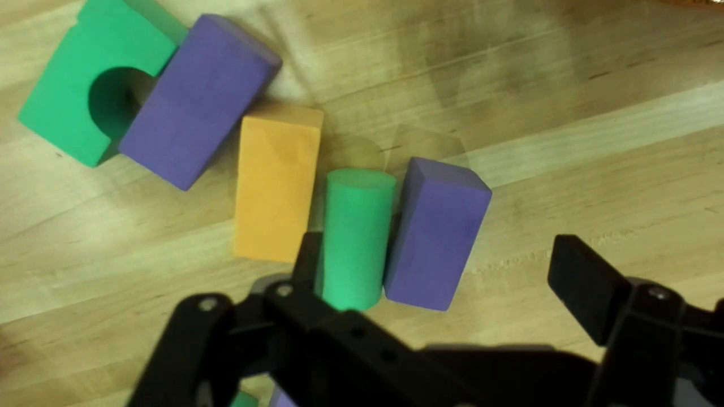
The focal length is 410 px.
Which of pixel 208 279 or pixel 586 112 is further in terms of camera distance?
pixel 208 279

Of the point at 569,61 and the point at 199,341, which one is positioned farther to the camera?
the point at 569,61

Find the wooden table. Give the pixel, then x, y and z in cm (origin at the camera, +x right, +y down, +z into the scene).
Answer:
(623, 197), at (15.9, -0.4, 25.4)

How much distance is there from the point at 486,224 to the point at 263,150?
5.62 inches

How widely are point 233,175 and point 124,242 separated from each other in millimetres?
81

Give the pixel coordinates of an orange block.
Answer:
(276,189)

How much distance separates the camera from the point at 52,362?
11.20 inches

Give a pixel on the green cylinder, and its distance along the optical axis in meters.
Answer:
[357, 242], 0.213 meters

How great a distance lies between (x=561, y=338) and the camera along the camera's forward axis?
294mm

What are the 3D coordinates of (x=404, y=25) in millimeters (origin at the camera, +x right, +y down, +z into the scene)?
(22, -93, 215)

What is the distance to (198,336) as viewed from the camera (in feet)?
0.307

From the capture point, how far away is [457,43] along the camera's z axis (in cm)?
21.8

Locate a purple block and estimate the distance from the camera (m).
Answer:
(438, 234), 0.210 m

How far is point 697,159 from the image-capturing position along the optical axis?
0.247m

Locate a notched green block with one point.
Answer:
[84,61]

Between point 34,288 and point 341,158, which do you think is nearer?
point 341,158

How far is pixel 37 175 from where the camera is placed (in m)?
0.239

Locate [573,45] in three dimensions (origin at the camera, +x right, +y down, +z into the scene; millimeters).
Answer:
(112, -85, 221)

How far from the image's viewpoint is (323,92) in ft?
0.740

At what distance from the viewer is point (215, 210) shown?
24.7 centimetres

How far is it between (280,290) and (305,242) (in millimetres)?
33

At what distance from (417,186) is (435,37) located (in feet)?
0.261
